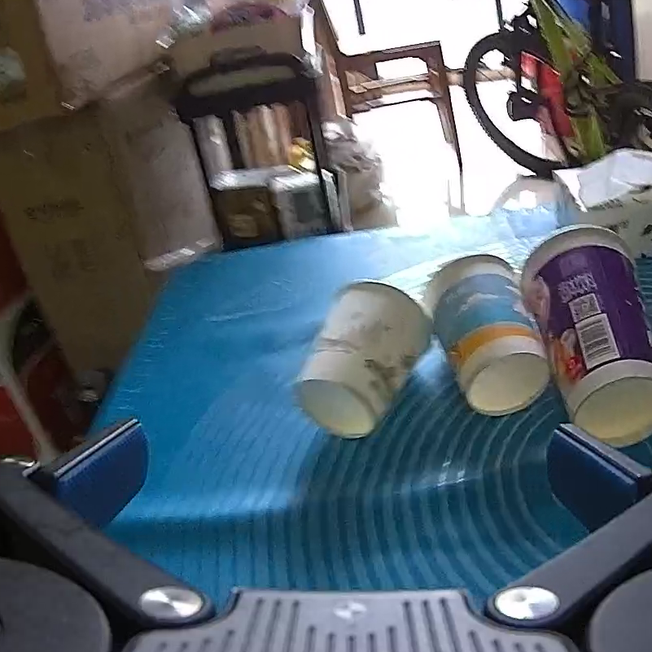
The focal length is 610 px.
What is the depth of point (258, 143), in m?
1.388
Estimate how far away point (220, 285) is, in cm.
53.9
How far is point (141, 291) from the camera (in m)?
0.836
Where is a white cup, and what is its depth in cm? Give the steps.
Location: (375, 332)
Opposite edges: (323, 428), (399, 289)
Size in pixels = √((399 - 323)² + (428 - 289)²) = 158 px
Actual size ≈ 9.2 cm
Distance from the camera = focal length × actual size / size in pixels = 610 × 9.2 / 158 = 35.5 cm
